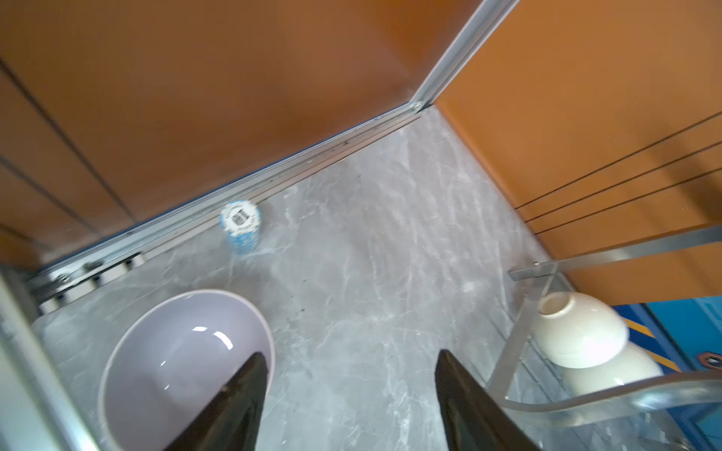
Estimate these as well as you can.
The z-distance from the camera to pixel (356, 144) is 46 centimeters.
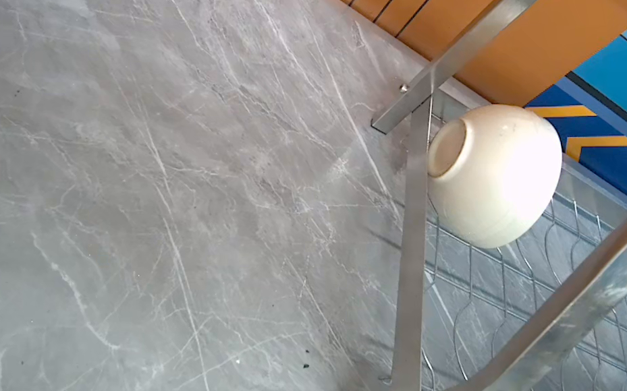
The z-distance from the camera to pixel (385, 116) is 45 centimeters.
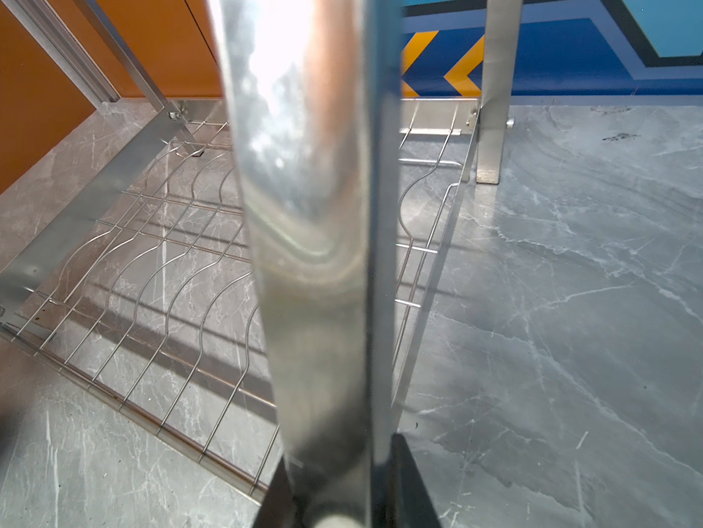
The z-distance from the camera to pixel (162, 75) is 61 centimeters.
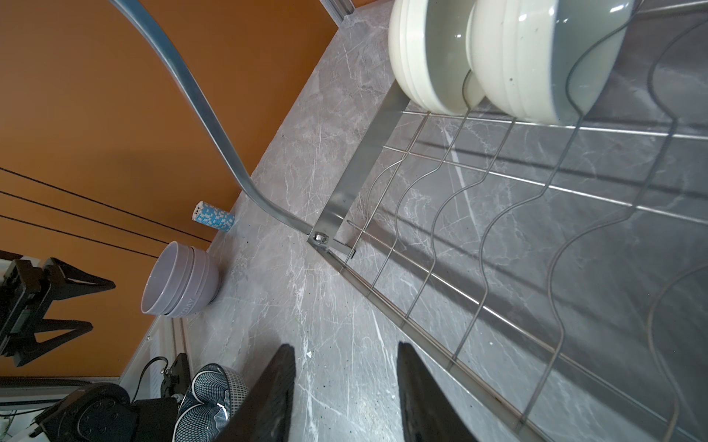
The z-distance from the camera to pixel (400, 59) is 18 centimeters.
